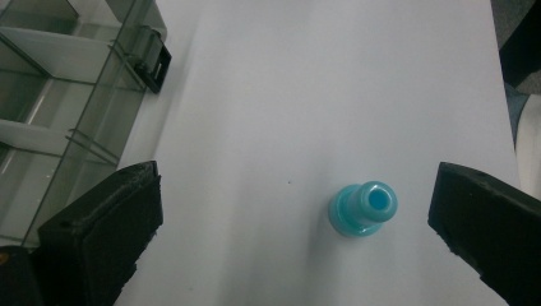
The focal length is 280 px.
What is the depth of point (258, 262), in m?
0.142
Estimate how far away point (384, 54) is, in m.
0.188
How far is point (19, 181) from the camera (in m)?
0.151
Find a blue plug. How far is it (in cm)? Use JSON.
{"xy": [363, 207], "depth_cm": 11.5}
